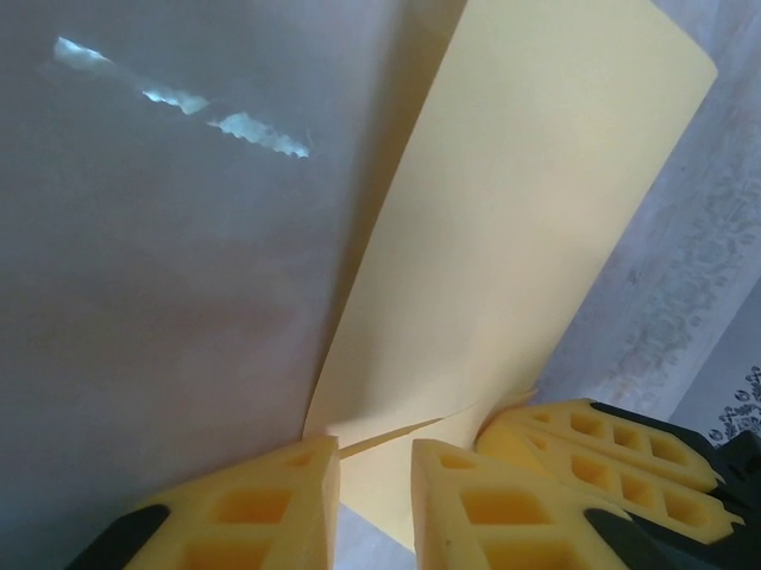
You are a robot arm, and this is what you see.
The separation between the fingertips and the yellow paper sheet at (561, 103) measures eight centimetres.
